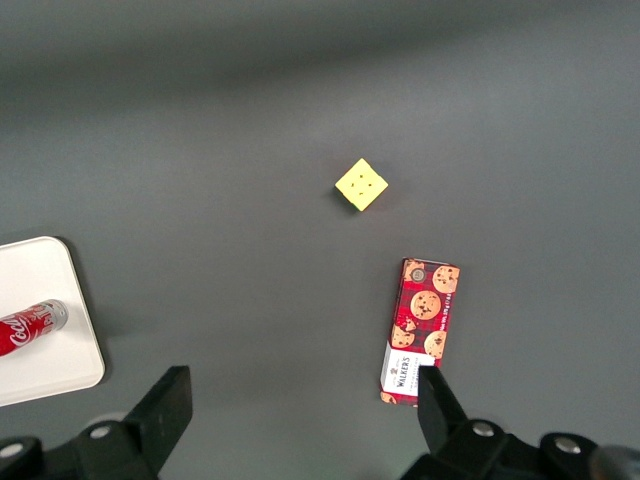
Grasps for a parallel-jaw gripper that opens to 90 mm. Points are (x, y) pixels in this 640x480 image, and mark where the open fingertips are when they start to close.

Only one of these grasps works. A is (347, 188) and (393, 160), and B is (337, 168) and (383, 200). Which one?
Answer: B

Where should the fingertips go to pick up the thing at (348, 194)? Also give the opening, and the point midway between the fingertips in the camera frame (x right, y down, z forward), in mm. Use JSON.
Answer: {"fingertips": [[342, 168], [376, 202]], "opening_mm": 75, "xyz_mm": [53, -85, 597]}

